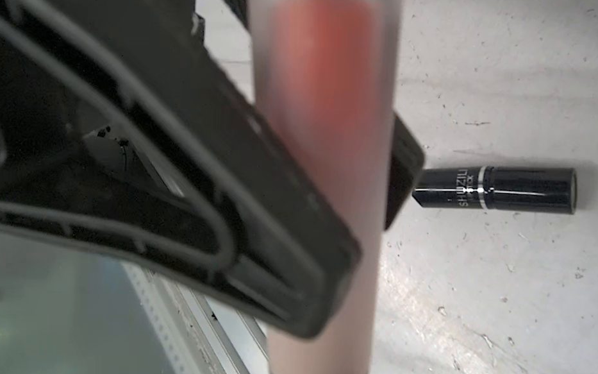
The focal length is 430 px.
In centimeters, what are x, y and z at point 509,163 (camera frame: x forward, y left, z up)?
(21.7, -10.9, 1.1)

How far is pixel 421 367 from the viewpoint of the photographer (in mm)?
240

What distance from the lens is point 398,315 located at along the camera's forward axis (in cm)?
25.2

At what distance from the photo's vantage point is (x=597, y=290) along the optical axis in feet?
0.620

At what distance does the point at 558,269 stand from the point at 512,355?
4.5 cm

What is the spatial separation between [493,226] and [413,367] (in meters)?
0.086

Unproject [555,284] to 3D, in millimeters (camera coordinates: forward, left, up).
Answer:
(200, -121, -42)

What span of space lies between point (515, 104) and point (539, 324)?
0.335 ft

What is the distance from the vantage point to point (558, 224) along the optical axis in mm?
201

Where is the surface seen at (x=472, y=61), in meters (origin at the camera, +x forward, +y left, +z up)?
(0.234, -0.097, 0.066)

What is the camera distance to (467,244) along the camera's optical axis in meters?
0.229

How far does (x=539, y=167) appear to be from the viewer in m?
0.201

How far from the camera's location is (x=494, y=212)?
0.722ft

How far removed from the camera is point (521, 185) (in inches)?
7.88

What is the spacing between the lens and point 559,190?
18.9 centimetres
